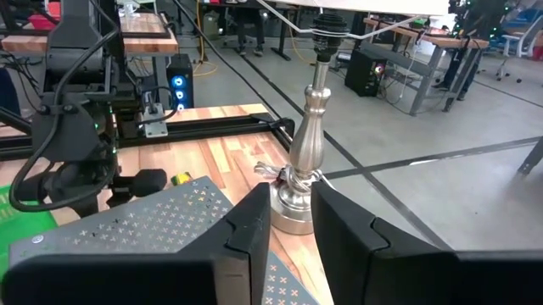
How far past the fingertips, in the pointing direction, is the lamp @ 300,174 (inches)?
Approx. 13.3 in
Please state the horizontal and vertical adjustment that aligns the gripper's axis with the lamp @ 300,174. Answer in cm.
Right: 4.2 cm, down: 14.9 cm
